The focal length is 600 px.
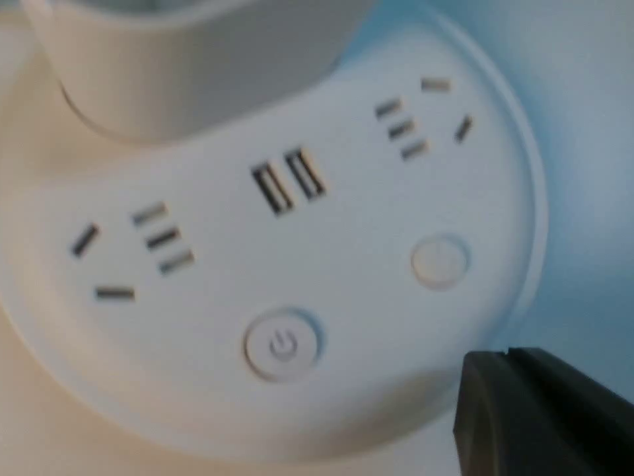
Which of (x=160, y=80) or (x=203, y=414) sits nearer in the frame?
(x=160, y=80)

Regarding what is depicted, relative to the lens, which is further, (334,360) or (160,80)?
(334,360)

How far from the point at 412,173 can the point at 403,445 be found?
0.065 m

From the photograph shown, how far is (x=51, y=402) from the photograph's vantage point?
0.138 m

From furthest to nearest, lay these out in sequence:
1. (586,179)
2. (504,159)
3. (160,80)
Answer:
(586,179), (504,159), (160,80)

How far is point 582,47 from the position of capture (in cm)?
19.3

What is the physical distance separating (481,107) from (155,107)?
8.0 cm

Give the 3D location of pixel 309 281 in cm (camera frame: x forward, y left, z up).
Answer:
(12.9, 0.2, -0.9)

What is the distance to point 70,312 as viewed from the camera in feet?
0.387

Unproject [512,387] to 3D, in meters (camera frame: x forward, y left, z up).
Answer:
(0.103, -0.033, -0.025)

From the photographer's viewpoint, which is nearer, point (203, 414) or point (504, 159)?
point (203, 414)

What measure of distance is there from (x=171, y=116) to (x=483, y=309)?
3.18 inches

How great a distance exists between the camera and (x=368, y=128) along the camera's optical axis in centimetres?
14.0

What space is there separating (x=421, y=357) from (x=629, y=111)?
116 mm

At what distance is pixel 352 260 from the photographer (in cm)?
13.2

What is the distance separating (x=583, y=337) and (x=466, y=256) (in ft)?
0.198

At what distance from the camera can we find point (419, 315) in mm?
134

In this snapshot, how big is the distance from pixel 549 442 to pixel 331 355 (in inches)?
1.91

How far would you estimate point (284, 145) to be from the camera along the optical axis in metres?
0.134

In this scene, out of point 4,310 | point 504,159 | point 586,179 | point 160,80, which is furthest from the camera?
point 586,179

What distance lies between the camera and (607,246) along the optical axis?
18.2 cm

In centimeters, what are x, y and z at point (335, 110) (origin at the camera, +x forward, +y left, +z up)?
(13.8, -0.4, 2.9)

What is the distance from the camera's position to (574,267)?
0.178 m
